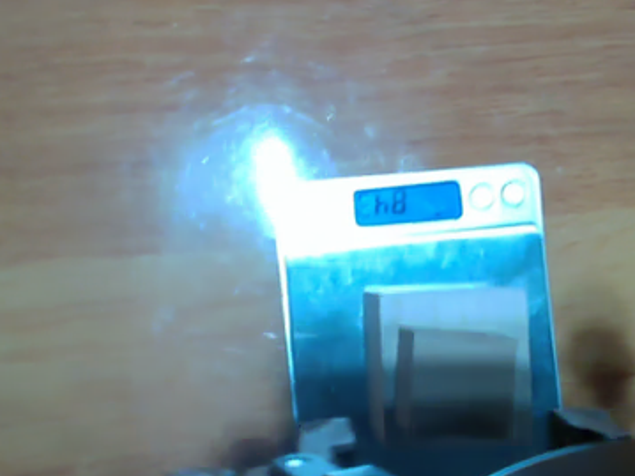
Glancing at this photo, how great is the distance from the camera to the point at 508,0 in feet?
1.098

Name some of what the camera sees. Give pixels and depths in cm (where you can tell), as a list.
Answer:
- block (443,354): 23.6 cm
- scale (420,291)

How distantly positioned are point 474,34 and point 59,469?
0.244m

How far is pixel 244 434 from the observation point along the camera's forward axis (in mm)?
321

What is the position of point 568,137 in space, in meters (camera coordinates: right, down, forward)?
(0.103, -0.041, 0.332)

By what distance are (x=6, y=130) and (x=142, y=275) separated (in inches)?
3.17

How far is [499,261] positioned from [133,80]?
164 mm

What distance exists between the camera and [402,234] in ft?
1.033

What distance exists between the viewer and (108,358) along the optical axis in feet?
1.052

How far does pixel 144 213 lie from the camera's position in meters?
0.325

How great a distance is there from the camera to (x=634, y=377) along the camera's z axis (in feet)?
1.076

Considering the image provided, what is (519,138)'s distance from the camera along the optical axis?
0.332m

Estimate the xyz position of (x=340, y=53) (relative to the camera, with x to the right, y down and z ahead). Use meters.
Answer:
(0.009, -0.076, 0.331)

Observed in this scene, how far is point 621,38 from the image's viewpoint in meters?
0.335

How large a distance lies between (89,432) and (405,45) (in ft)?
0.666
